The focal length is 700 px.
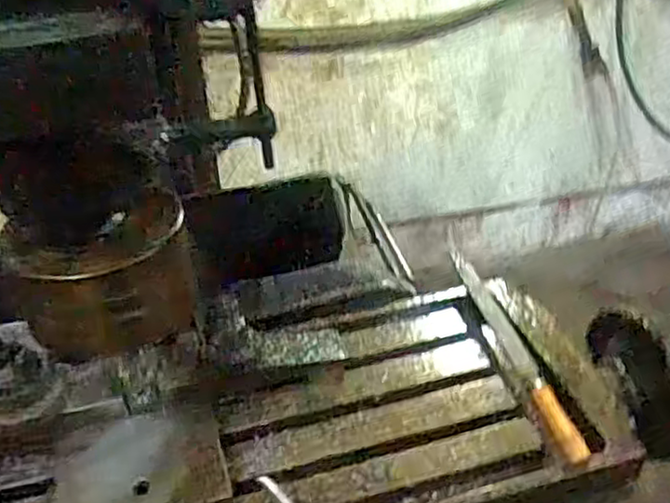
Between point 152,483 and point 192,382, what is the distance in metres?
0.085

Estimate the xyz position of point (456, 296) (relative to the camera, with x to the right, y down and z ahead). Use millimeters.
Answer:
(130, 48, 745)

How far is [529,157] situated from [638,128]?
0.322 metres

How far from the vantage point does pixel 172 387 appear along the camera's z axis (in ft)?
1.906

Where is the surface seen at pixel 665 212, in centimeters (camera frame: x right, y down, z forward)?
(105.1, -12.3, 221.2)

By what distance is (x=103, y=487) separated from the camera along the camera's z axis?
1.759 feet

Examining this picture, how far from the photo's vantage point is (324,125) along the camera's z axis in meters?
1.810

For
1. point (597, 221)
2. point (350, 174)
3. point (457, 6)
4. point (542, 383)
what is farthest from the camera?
point (597, 221)

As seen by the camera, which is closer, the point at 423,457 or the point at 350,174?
the point at 423,457

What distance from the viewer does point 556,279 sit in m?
2.317

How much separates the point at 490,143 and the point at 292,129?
579mm

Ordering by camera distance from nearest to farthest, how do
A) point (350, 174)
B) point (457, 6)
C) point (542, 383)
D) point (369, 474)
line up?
point (369, 474) → point (542, 383) → point (457, 6) → point (350, 174)

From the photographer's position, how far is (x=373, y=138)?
6.088 ft

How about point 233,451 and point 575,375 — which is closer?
point 233,451

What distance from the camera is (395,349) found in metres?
0.668

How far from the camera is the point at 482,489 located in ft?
1.833

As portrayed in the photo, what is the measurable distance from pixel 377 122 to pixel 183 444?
1391 mm

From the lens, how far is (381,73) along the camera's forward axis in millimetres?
1767

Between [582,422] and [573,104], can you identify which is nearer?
[582,422]

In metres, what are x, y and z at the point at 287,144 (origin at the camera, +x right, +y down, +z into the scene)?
(-0.125, -0.278, 1.819)

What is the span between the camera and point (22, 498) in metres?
0.524

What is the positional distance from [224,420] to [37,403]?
150 millimetres

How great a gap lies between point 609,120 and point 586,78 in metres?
0.221
